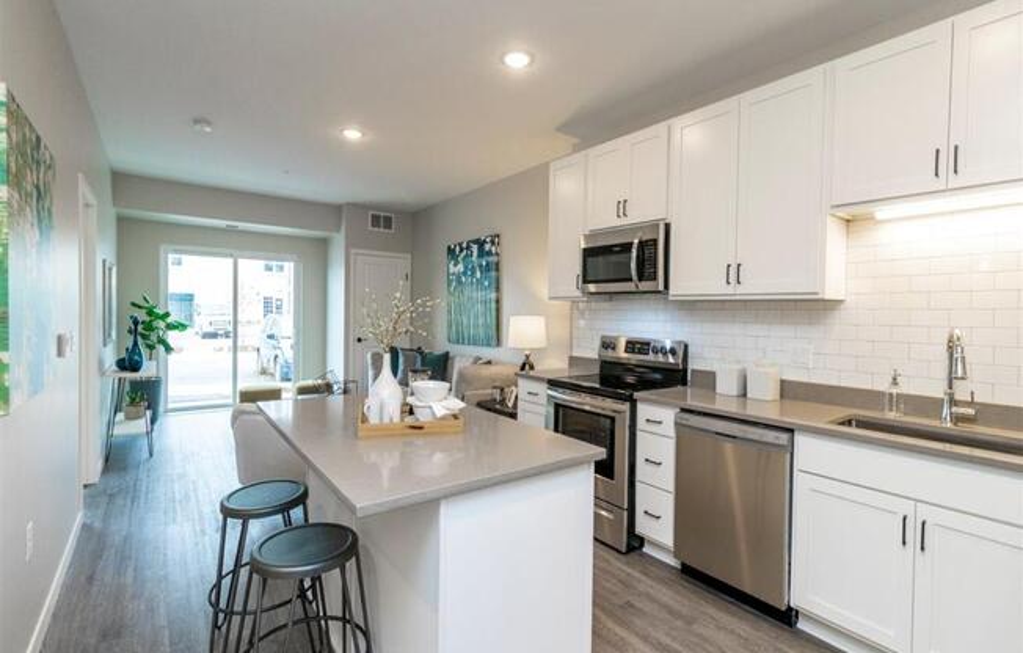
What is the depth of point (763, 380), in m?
2.672
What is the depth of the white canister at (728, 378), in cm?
283.4
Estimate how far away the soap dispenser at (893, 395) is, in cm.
232.8
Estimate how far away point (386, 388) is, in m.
1.893
